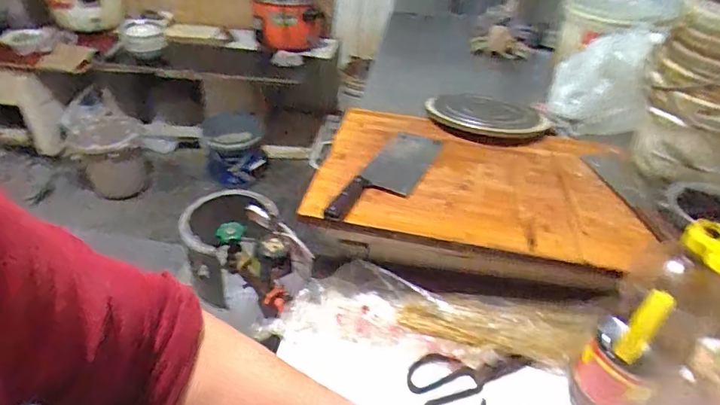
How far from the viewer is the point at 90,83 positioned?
1.981 meters

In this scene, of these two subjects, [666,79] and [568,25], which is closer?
[666,79]

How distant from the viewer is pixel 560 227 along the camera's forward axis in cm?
72.7

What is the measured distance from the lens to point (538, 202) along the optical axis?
787 millimetres

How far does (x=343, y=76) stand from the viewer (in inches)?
86.36

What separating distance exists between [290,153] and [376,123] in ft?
3.981

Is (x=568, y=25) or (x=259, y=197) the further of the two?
(x=568, y=25)

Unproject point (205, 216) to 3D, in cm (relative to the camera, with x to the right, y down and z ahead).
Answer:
(-34.3, 3.1, 103.8)

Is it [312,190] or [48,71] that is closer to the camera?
[312,190]

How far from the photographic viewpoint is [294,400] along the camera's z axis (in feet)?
1.156

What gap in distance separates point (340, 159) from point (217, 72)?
4.326ft

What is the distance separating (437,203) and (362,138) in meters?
0.231

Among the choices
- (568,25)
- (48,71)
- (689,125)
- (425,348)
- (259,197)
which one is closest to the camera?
(425,348)

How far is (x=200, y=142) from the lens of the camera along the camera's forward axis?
6.622 feet

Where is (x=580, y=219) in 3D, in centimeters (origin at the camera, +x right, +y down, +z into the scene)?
(35.3, 2.7, 75.1)

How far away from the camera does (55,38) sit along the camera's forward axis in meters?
1.896

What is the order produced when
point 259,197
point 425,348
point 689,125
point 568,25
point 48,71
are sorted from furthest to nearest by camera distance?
point 48,71 → point 568,25 → point 259,197 → point 689,125 → point 425,348

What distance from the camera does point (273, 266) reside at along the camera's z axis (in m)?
0.867

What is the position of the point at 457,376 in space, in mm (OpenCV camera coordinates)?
(145, 258, 695)

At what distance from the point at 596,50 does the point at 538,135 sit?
280 millimetres

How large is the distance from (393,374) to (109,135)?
1.737 meters

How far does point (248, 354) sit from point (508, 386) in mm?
480

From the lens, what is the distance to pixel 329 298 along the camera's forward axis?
0.777 m
